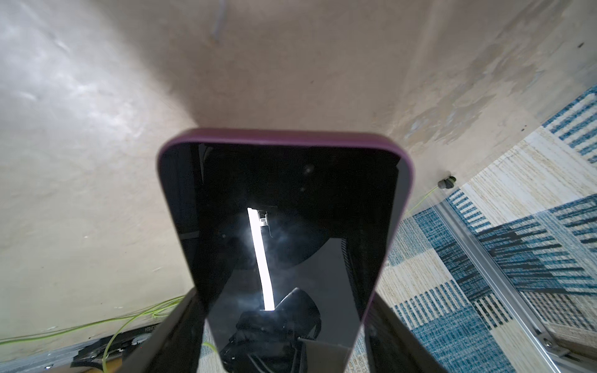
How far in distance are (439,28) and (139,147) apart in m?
0.120

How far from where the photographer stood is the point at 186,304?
0.272ft

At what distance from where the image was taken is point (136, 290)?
7.47 inches

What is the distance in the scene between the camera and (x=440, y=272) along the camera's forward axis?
56.1 cm

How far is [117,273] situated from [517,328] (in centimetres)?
78.8

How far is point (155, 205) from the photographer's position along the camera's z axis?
0.335 feet

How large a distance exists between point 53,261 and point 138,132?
0.320 ft

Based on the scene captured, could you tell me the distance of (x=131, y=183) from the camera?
0.085 meters

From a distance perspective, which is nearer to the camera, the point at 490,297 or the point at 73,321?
the point at 73,321

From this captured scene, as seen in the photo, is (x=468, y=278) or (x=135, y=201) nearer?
(x=135, y=201)

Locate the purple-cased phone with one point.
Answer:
[280, 193]

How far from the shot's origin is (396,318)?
2.95 inches

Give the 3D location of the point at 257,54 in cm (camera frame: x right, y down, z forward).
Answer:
(-0.9, -3.5, 6.3)

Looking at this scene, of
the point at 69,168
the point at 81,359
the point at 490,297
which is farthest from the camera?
the point at 490,297

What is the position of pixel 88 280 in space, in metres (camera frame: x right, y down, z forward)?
(-0.133, 0.062, 0.138)

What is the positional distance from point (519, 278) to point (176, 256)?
2.341ft

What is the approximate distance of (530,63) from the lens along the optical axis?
0.429 feet

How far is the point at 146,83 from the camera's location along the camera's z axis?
58 millimetres
